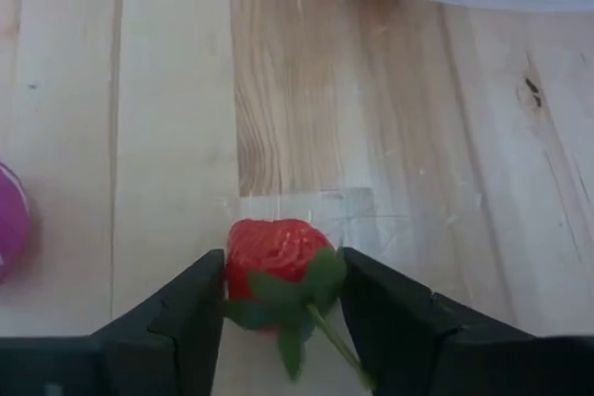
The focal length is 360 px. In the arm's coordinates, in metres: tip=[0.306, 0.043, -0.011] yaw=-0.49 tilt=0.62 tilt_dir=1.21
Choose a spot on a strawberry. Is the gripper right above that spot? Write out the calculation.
Strawberry: pixel (277, 264)
Going straight down, the gripper lands at: (282, 261)
Gap right in the image ≈ -0.001 m
Gap up in the image ≈ -0.002 m
Image right, in the arm's axes = (cos(yaw), sin(yaw)) = (cos(-0.49), sin(-0.49)) = (0.882, -0.471)
Image up, in the arm's axes = (-sin(yaw), cos(yaw)) = (0.471, 0.882)
Move = gap right × image right + gap up × image up = -0.001 × (0.882, -0.471) + (-0.002) × (0.471, 0.882) = (-0.002, -0.001) m
New position = tip + move = (0.306, 0.043) + (-0.002, -0.001) = (0.304, 0.042) m
Distance to move = √((-0.002)² + (-0.001)²) = 0.002 m
Lined up (within 0.02 m)? 0.002 < 0.02, so yes
